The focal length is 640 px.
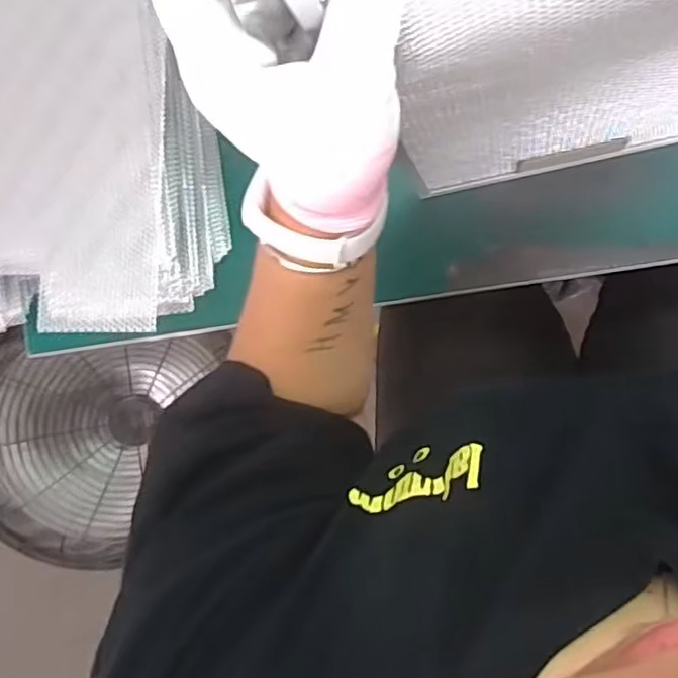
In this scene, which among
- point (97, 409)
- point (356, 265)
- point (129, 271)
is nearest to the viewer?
point (356, 265)

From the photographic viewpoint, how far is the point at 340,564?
0.933ft

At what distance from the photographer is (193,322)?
0.534 metres

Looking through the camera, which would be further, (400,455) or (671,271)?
(671,271)

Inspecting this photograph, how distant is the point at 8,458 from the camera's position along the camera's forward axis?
103.3 centimetres

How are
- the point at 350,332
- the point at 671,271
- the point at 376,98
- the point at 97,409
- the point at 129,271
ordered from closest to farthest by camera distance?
the point at 376,98, the point at 350,332, the point at 129,271, the point at 671,271, the point at 97,409

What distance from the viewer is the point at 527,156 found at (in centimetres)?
45.8

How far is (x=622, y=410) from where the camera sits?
0.309 metres

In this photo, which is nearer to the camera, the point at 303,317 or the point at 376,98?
the point at 376,98

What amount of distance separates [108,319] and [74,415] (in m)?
0.639

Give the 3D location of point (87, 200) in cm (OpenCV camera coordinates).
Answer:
(-17.2, -9.9, 48.6)

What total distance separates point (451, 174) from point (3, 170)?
32.9 cm

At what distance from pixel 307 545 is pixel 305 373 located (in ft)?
0.364

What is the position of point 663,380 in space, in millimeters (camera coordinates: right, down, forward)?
(179, 23, 325)

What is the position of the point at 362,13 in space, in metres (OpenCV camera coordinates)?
(0.009, -0.112, 0.217)

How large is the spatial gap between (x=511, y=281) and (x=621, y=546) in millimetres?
302

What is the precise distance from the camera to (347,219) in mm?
297

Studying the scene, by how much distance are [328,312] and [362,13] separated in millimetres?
168

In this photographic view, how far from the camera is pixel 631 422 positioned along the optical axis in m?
0.299

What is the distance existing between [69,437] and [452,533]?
0.904m

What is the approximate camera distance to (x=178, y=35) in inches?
8.73

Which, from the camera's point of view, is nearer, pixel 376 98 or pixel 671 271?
pixel 376 98

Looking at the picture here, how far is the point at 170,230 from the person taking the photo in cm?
48.5
